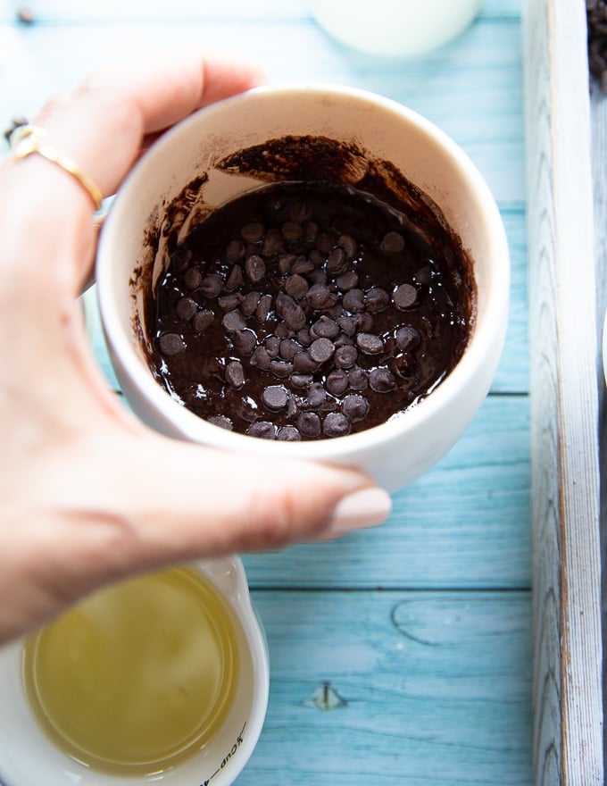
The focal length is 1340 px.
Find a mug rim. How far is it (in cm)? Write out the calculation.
Position in the image: (349, 440)
Edge pixels: (106, 333), (506, 265)
Apparent span = sqrt((506 - 106)^2 + (333 - 265)^2) = 406 px
Physical span: about 9.0 cm
Depth = focal length * physical span / apparent span = 1340 * 9.0 / 406 = 29.7 cm
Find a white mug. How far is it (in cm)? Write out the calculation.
Position in the image: (339, 124)
Edge pixels: (128, 178), (500, 353)
Apparent span = sqrt((500 - 128)^2 + (353 - 178)^2) = 411 px
Physical span: about 9.5 cm
Depth = focal length * physical span / apparent span = 1340 * 9.5 / 411 = 31.0 cm
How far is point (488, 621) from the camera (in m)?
0.39
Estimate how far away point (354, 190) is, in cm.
34.9
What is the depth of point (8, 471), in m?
0.27
